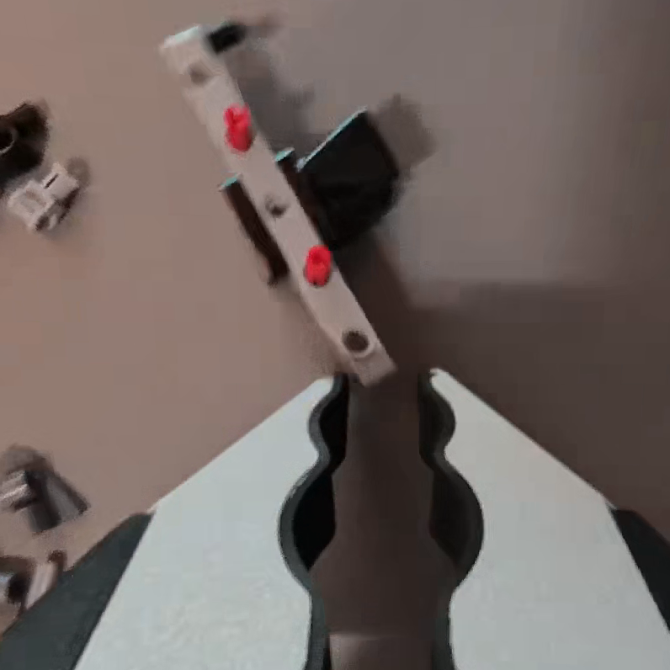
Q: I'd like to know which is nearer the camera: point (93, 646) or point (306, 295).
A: point (93, 646)
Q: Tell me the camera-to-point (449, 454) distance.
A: 0.103 m
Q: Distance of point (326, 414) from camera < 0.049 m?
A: no
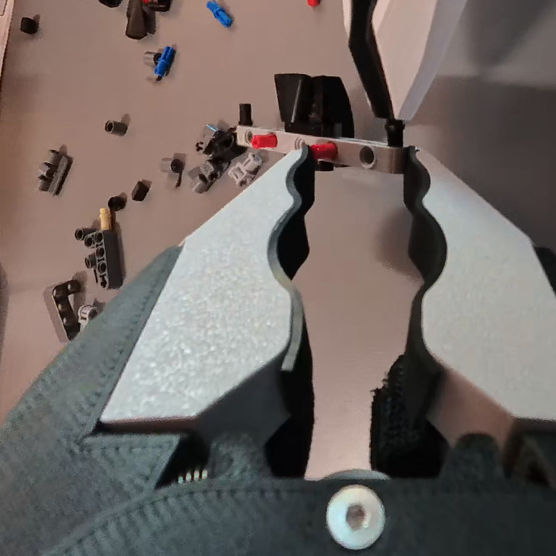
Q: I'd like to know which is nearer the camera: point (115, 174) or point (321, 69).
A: point (321, 69)
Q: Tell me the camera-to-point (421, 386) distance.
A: 0.073 m
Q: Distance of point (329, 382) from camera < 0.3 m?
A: yes
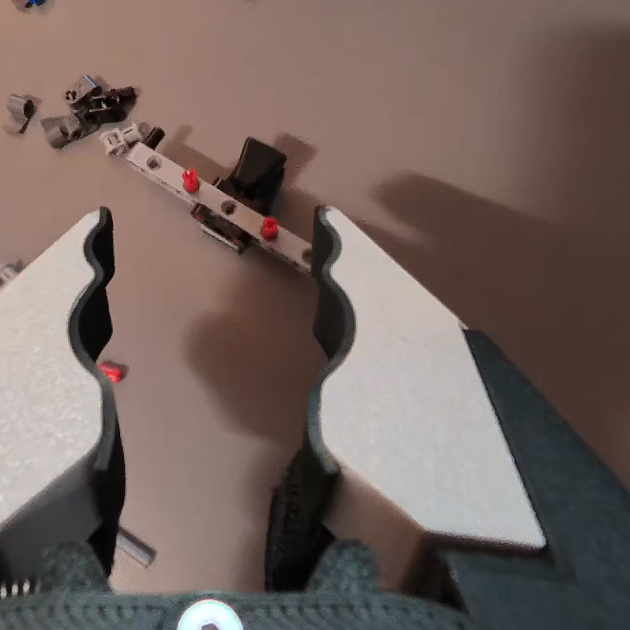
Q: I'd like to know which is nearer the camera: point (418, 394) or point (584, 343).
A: point (418, 394)
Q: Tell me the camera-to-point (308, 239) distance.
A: 0.200 m
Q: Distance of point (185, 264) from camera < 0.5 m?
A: yes
